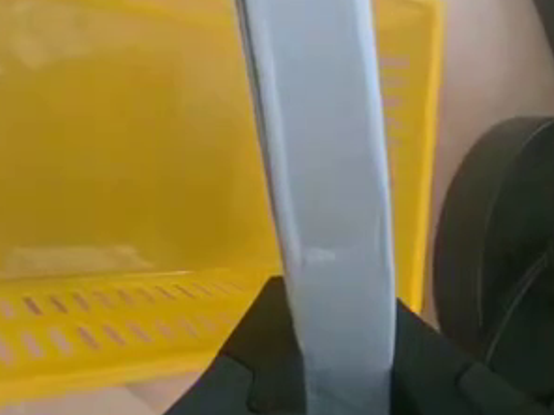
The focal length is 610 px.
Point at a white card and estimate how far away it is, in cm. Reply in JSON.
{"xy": [322, 215], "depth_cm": 7.1}
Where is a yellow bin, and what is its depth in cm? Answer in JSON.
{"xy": [53, 159], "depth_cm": 18.5}
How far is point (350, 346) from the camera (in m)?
0.075
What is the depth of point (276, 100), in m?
0.067
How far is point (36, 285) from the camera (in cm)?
18.4
